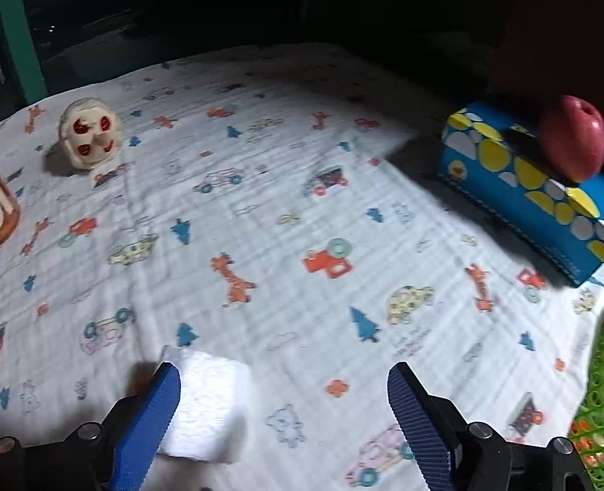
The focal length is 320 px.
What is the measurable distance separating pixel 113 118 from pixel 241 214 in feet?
0.69

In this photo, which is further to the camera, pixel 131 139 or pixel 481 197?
pixel 131 139

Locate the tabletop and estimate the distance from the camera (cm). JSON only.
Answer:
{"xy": [282, 219], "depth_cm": 28.8}

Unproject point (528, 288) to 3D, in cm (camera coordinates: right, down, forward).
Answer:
(22.0, 3.4, 25.3)

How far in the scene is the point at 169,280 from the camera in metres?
0.24

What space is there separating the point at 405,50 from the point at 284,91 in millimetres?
311

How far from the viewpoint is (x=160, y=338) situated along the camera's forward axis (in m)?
0.21

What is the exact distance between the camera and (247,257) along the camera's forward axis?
0.26 meters

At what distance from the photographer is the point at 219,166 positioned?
33.2cm

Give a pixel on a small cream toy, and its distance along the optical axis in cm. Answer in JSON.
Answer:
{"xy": [91, 134], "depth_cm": 28.9}

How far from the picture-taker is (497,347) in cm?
21.5

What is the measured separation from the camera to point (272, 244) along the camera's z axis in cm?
26.8

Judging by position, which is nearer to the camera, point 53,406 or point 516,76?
point 53,406

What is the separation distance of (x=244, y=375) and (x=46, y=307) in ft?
0.64

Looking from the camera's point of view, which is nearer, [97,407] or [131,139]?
[97,407]

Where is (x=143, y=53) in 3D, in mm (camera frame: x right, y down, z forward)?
(-278, -363, 463)

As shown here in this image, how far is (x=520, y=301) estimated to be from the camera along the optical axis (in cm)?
24.3

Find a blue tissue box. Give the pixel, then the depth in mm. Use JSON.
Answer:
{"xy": [533, 187], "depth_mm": 252}

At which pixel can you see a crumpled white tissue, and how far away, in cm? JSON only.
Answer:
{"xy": [211, 410], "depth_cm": 14.9}

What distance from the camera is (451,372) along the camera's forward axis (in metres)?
0.20

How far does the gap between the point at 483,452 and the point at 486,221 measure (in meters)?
0.30

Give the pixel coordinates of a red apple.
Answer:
(572,135)
